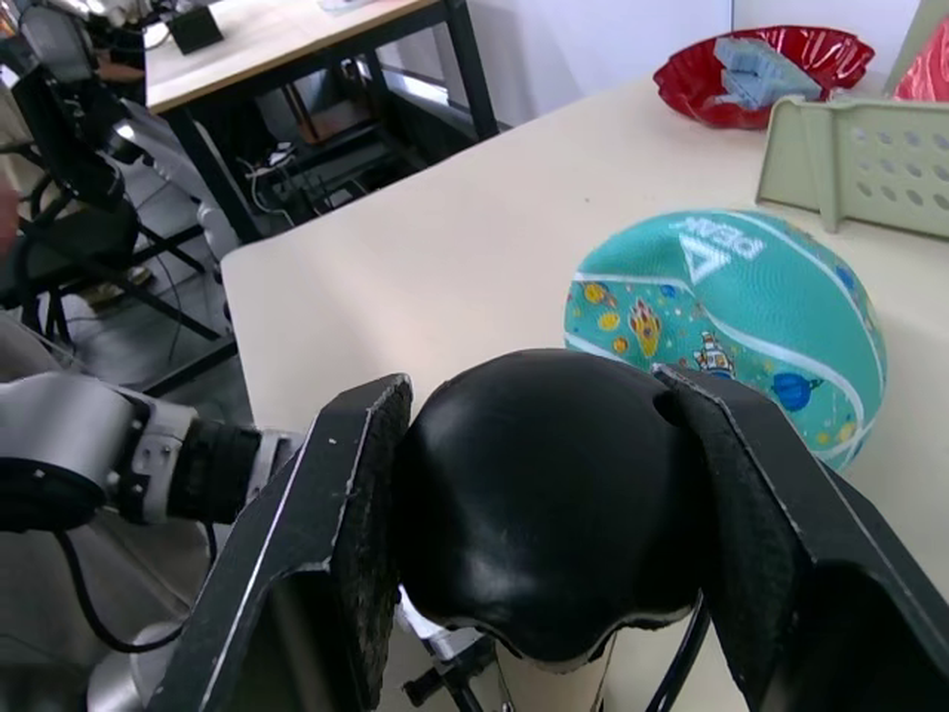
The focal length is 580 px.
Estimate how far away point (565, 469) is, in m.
0.07
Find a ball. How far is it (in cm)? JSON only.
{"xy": [725, 319], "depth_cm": 28.8}
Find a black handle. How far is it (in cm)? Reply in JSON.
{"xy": [540, 497], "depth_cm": 7.1}
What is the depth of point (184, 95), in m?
1.26
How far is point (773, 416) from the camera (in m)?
0.07
